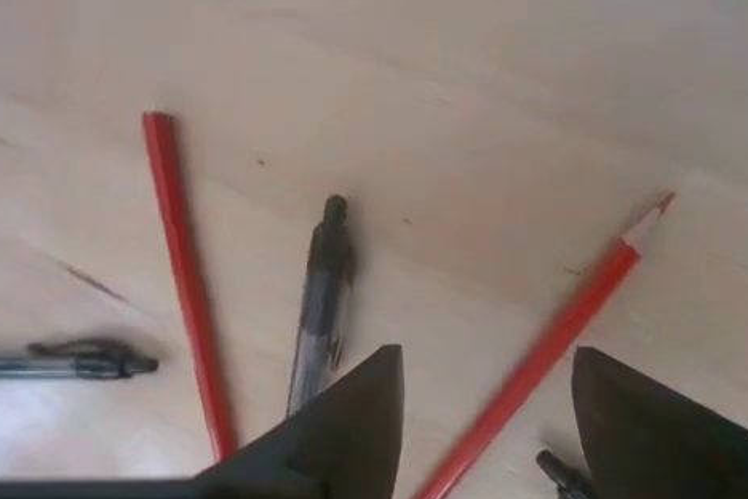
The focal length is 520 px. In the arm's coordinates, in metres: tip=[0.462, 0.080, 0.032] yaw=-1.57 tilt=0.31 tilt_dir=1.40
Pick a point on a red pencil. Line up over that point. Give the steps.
Red pencil: at (558, 335)
Where the gripper would land: (526, 306)
Gap right in the image ≈ 0.010 m
Gap up in the image ≈ -0.007 m
Image right, in the arm's axes = (cos(yaw), sin(yaw)) = (cos(-1.57), sin(-1.57)) = (0.001, -1.000)
Image up, in the arm's axes = (-sin(yaw), cos(yaw)) = (1.000, 0.001)
Move = gap right × image right + gap up × image up = 0.010 × (0.001, -1.000) + (-0.007) × (1.000, 0.001) = (-0.007, -0.010) m
Target = tip + move = (0.462, 0.080) + (-0.007, -0.010) = (0.455, 0.070) m
Length of the move = √((-0.007)² + (-0.010)²) = 0.012 m
Lined up to begin with (within 0.02 m)? 0.012 < 0.02, so yes
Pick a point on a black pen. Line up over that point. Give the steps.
Black pen: at (331, 255)
Where the gripper would land: (526, 306)
Gap right in the image ≈ -0.054 m
Gap up in the image ≈ 0.012 m
Image right, in the arm's axes = (cos(yaw), sin(yaw)) = (cos(-1.57), sin(-1.57)) = (0.001, -1.000)
Image up, in the arm's axes = (-sin(yaw), cos(yaw)) = (1.000, 0.001)
Move = gap right × image right + gap up × image up = -0.054 × (0.001, -1.000) + 0.012 × (1.000, 0.001) = (0.012, 0.054) m
Target = tip + move = (0.462, 0.080) + (0.012, 0.054) = (0.474, 0.134) m
Length of the move = √(0.012² + 0.054²) = 0.055 m
Lined up to begin with (within 0.02 m)? 0.055 ≥ 0.02, so no
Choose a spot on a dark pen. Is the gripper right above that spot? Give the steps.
Dark pen: at (101, 360)
Where the gripper would land: (526, 306)
Gap right in the image ≈ -0.146 m
Gap up in the image ≈ -0.034 m
Image right, in the arm's axes = (cos(yaw), sin(yaw)) = (cos(-1.57), sin(-1.57)) = (0.001, -1.000)
Image up, in the arm's axes = (-sin(yaw), cos(yaw)) = (1.000, 0.001)
Move = gap right × image right + gap up × image up = -0.146 × (0.001, -1.000) + (-0.034) × (1.000, 0.001) = (-0.034, 0.146) m
Target = tip + move = (0.462, 0.080) + (-0.034, 0.146) = (0.428, 0.226) m
Length of the move = √((-0.034)² + 0.146²) = 0.150 m
Lined up (within 0.02 m)? 0.150 ≥ 0.02, so no
